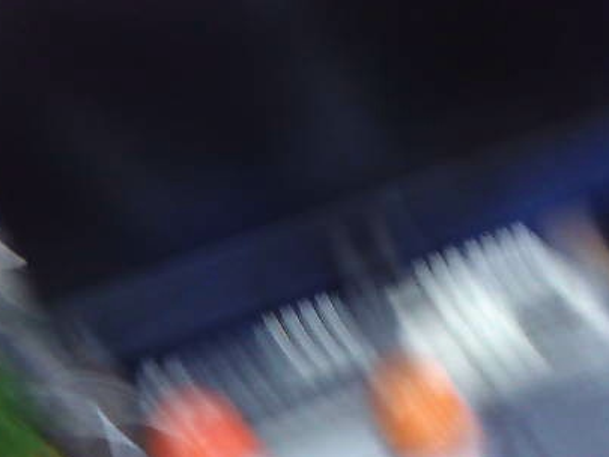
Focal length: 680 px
[INFO] pixel (307, 39) depth value: 52.6 centimeters
[INFO] pixel (72, 247) depth value: 52.6 centimeters
[INFO] pixel (113, 311) depth value: 55.0 centimeters
[INFO] pixel (48, 409) depth value: 53.8 centimeters
[INFO] pixel (33, 323) depth value: 57.3 centimeters
[INFO] pixel (351, 230) depth value: 58.7 centimeters
[INFO] pixel (29, 118) distance from viewpoint: 49.1 centimeters
